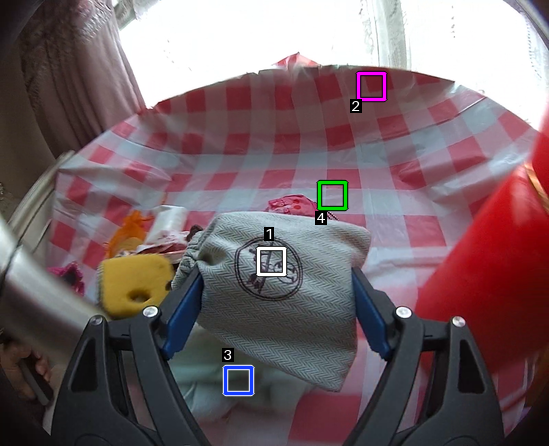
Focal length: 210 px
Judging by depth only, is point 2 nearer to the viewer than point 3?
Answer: no
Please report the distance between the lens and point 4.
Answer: 12.1 inches
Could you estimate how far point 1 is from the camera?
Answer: 4.0 inches
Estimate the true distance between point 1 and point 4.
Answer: 9.0 inches
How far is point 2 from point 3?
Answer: 18.6 inches
